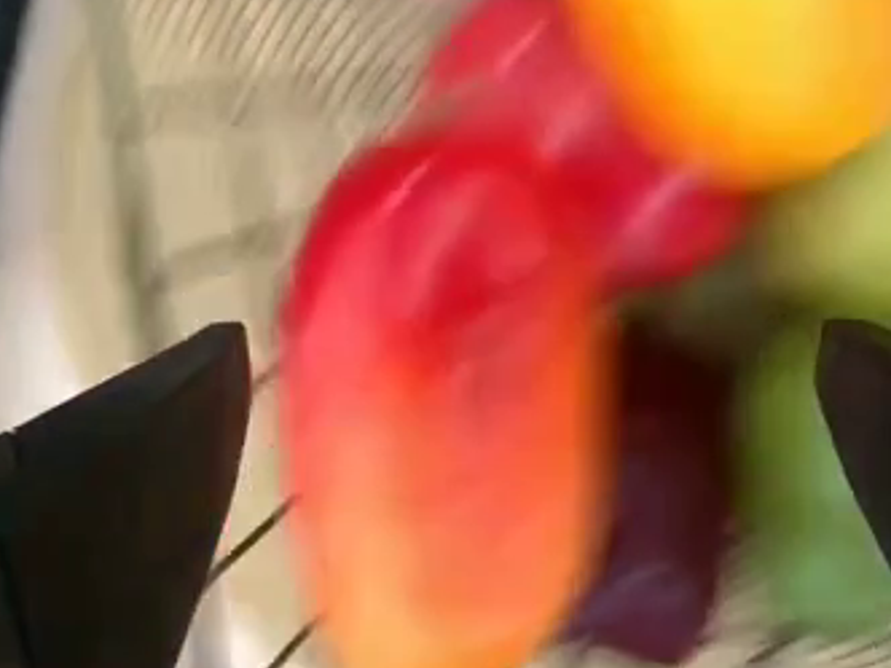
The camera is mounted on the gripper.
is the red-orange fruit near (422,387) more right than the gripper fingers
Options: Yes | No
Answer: No
